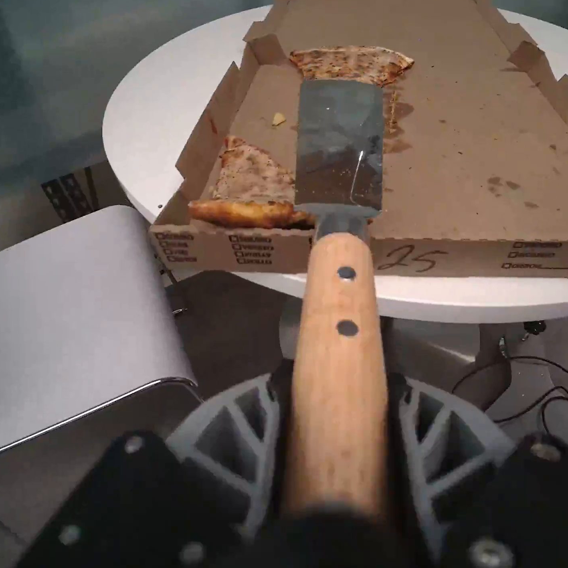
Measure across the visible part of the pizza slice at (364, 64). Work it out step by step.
Real size ≈ 16.8 cm
Endpoints: (290, 58), (407, 69)
Apparent size = sqrt((407 - 290)^2 + (69 - 58)^2) = 118 px
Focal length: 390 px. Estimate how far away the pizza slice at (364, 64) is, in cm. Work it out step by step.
Distance = focal length * real size / apparent size = 390 * 16.8 / 118 = 55.5 cm
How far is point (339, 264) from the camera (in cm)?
14.5
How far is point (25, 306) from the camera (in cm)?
61.3
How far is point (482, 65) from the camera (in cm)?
57.2
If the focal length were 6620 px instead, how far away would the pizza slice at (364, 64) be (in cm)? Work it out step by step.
Distance = focal length * real size / apparent size = 6620 * 16.8 / 118 = 942.5 cm
